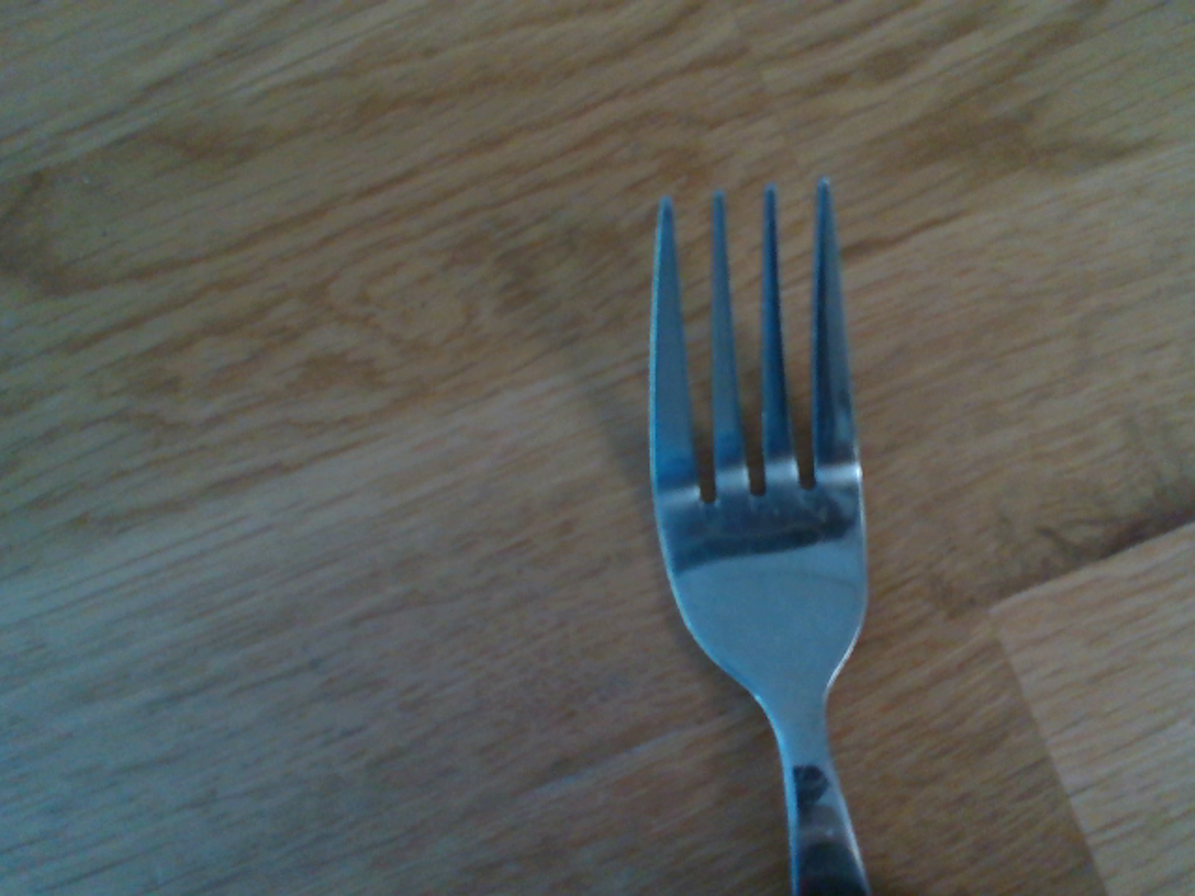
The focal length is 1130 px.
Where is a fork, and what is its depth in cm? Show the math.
Pixel: (766, 568)
Opposite edges: (663, 551), (863, 536)
Apparent size = sqrt((863 - 663)^2 + (551 - 536)^2) = 201 px
True size: about 2.6 cm
Distance from the camera = focal length * true size / apparent size = 1130 * 2.6 / 201 = 14.6 cm
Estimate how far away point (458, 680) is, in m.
0.146
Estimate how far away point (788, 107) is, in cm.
15.8
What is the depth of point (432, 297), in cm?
15.2
